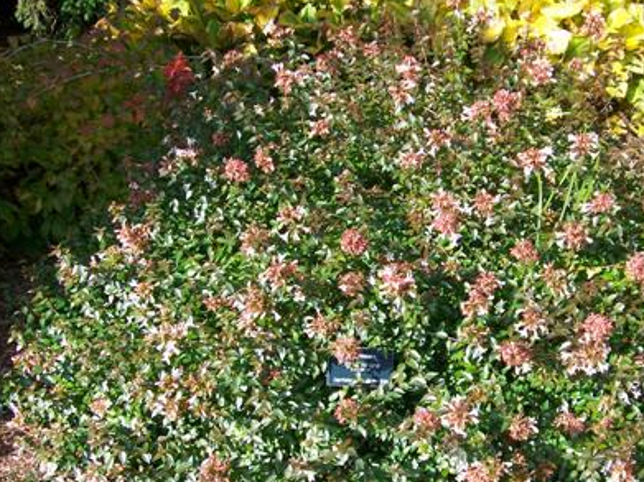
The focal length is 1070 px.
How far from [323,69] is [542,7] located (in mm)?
1420

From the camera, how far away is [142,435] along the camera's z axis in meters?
3.37

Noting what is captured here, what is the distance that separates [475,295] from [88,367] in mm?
1283

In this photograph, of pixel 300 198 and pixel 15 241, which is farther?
pixel 15 241

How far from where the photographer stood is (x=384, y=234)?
3450 millimetres

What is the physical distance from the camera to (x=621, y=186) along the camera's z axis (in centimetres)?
378

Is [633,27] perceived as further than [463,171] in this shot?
Yes

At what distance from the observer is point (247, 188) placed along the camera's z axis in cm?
371

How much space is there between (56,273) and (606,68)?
2415 millimetres

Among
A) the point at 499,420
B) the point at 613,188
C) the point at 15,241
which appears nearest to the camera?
the point at 499,420

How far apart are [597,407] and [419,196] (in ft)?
3.13

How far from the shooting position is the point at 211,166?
12.4 ft

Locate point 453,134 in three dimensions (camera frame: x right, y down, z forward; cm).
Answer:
(46, -37, 374)

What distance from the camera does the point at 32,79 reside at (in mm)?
4288

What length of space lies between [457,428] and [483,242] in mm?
739

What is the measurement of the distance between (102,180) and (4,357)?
78 centimetres

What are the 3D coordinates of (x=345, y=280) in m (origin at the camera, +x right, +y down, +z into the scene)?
(0.07, 0.12, 3.21)

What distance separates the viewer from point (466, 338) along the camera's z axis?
10.4 ft

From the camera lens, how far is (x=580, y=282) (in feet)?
11.3

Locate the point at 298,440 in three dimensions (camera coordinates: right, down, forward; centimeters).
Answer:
(-7, 62, 330)

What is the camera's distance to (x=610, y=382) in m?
3.18

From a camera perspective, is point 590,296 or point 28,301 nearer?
point 590,296

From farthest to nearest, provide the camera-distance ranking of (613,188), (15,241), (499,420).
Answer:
(15,241) > (613,188) > (499,420)
